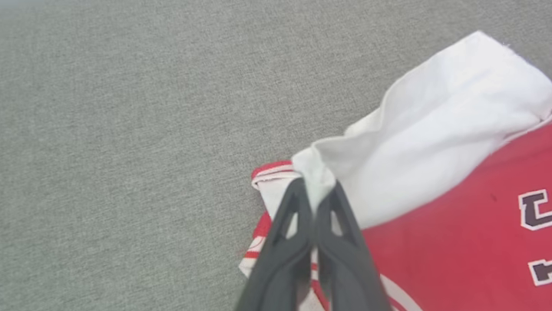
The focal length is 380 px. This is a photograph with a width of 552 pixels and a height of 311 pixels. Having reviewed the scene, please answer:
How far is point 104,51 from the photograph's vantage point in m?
0.304

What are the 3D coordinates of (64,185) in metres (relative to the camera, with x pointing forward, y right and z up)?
(0.247, -0.128, -0.018)

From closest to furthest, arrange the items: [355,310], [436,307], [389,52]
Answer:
[355,310] → [436,307] → [389,52]

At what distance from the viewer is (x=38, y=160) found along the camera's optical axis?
258 mm

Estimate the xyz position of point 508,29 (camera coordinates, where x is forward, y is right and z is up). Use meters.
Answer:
(0.277, 0.184, 0.101)

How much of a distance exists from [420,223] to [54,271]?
20.7cm

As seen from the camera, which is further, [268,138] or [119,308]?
[268,138]

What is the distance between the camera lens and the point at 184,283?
212 mm

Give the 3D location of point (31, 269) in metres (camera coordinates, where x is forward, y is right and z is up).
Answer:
(0.225, -0.135, -0.064)

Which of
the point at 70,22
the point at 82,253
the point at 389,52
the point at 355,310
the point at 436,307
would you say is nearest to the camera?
the point at 355,310

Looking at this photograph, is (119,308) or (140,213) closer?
(119,308)

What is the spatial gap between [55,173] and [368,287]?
240 mm

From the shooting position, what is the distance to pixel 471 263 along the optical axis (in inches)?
7.81

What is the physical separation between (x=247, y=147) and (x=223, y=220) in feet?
0.160

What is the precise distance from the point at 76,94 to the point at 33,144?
0.044 m

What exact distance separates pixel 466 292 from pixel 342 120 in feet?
0.419

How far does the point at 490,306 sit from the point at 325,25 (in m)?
0.226

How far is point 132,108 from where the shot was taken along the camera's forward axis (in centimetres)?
27.1

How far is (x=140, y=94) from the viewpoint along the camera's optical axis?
0.276 meters

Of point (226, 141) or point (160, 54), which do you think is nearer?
point (226, 141)

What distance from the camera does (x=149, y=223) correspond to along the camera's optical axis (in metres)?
0.230

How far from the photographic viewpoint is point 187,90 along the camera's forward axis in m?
0.273

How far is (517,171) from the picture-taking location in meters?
0.218
